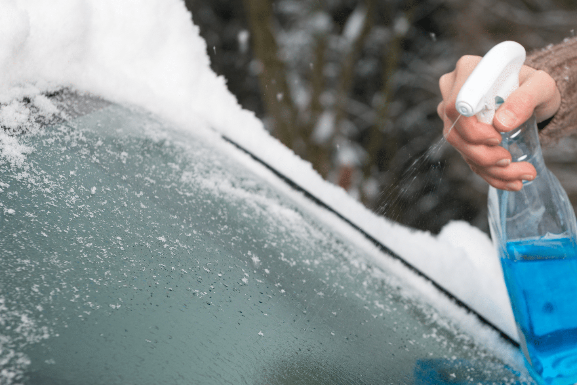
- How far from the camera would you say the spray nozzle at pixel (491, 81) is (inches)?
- 16.2 in
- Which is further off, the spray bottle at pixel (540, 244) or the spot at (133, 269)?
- The spray bottle at pixel (540, 244)
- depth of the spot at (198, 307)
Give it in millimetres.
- 333 mm
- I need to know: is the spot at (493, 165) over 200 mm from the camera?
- Yes
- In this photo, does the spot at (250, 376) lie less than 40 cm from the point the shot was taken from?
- Yes
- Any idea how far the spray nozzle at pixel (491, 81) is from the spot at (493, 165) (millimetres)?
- 72 mm
